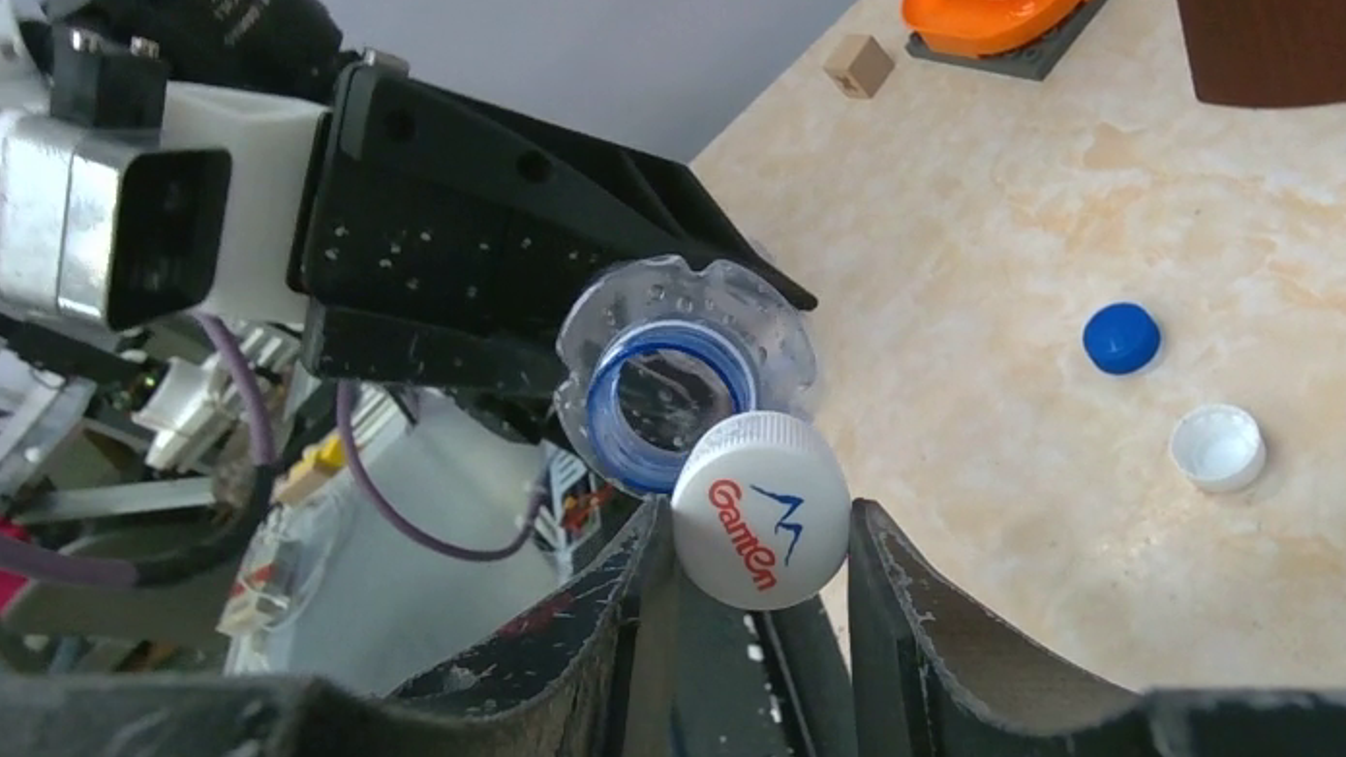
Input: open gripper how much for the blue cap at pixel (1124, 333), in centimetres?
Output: 3.0 cm
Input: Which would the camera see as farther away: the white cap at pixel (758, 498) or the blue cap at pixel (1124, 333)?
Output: the blue cap
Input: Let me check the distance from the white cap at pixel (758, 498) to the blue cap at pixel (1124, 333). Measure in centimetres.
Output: 26.7 cm
